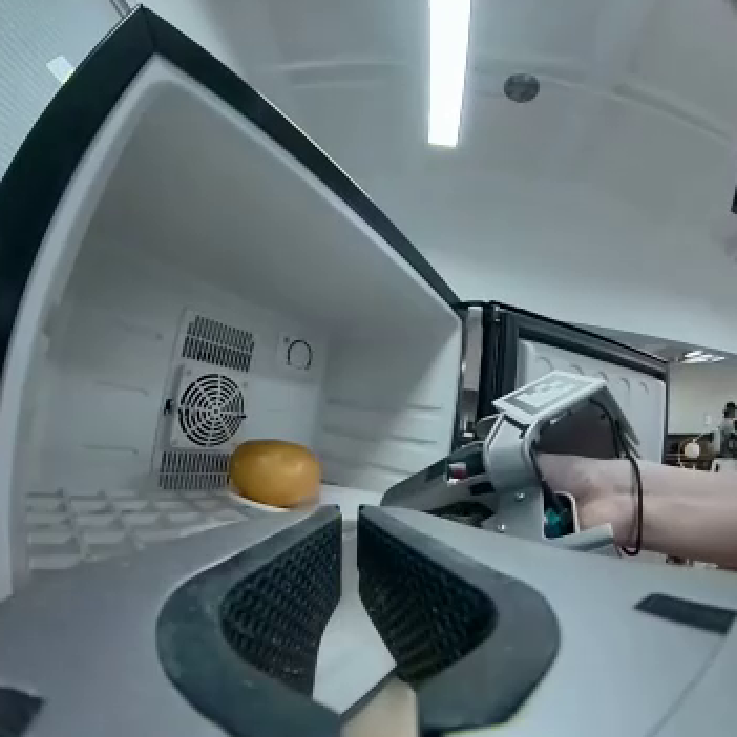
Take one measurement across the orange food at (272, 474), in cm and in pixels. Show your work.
Actual size: about 8.2 cm
Edges: (229, 474), (320, 474)
Apparent size = 320 - 229 = 91 px
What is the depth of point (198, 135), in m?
0.13
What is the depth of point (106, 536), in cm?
15.3
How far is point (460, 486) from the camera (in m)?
0.20
